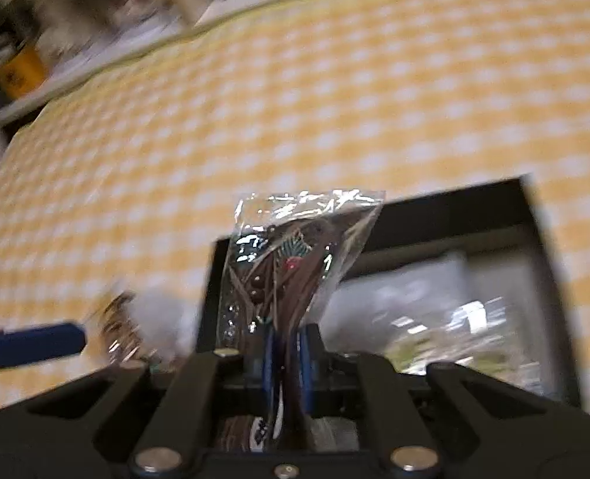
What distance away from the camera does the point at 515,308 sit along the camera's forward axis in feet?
0.803

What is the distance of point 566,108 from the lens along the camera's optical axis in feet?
0.998

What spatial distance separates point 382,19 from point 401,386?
47.8 centimetres

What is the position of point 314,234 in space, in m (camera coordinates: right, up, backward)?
(0.007, 0.002, -0.156)

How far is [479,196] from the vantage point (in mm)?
234

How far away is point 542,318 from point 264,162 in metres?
0.276

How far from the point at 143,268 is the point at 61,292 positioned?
0.108m

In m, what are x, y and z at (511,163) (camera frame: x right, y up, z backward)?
(0.165, 0.057, -0.299)

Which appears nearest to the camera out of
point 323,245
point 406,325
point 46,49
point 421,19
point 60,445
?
point 60,445

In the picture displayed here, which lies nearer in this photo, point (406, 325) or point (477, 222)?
point (406, 325)

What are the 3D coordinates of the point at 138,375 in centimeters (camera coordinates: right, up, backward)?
(-3.2, -2.8, -8.2)

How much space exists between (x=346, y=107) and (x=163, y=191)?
0.201 meters

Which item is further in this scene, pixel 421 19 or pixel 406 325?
pixel 421 19

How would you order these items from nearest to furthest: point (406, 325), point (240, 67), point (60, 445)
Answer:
point (60, 445) < point (406, 325) < point (240, 67)

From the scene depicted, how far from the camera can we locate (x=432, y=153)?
13.04 inches

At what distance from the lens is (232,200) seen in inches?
15.26

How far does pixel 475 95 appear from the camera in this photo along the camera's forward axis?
0.347 m

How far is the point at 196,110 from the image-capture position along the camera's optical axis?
1.594 feet

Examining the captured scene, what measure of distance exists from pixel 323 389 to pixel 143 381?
0.038 m

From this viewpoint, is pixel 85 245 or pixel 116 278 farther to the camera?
pixel 85 245

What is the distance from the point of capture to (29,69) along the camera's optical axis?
0.739 metres

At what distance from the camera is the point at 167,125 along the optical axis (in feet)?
1.615

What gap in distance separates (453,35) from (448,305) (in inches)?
12.32
